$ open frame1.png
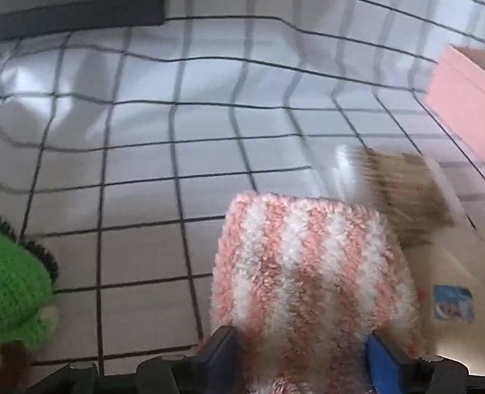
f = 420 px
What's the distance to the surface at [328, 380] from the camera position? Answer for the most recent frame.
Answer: It's 12.4 cm away.
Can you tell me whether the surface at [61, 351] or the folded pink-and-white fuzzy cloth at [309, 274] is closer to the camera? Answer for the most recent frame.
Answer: That would be the folded pink-and-white fuzzy cloth at [309, 274].
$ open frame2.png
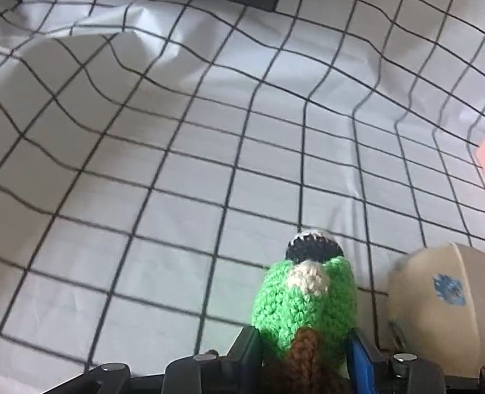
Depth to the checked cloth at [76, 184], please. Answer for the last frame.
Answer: 24.3 cm.
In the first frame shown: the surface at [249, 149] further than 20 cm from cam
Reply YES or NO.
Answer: YES.
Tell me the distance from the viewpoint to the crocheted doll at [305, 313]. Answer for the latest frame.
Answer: About 13.5 cm from the camera.
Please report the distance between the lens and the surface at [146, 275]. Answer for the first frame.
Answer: Close to 21.8 cm.
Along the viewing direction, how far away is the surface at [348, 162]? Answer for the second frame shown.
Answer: It's about 32.4 cm away.
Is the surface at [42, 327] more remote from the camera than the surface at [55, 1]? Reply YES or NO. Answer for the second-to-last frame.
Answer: NO.
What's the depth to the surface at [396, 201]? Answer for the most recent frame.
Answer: 30.1 cm.
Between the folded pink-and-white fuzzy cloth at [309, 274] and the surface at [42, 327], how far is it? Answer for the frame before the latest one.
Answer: It's about 12.2 cm.
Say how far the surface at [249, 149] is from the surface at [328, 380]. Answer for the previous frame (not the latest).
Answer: roughly 20.0 cm
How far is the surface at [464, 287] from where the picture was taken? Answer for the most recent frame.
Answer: Estimated at 19.8 cm.
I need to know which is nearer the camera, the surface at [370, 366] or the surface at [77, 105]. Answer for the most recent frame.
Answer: The surface at [370, 366] sits closer.
